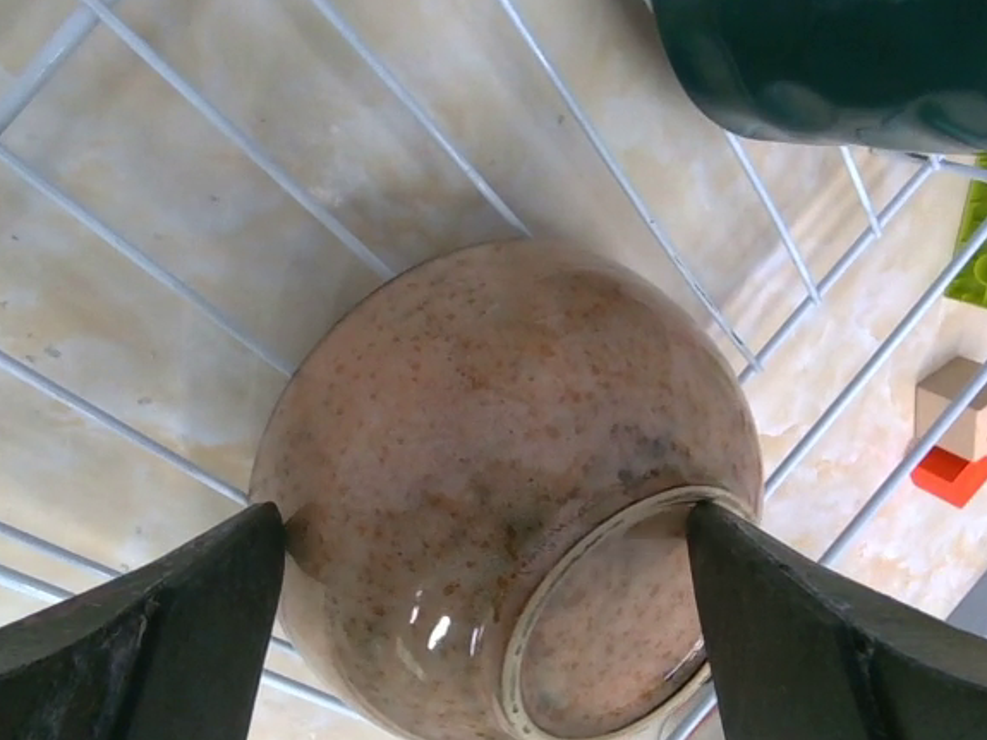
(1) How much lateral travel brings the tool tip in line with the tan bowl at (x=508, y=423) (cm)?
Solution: 0.4 cm right.
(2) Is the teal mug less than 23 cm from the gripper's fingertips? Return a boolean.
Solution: true
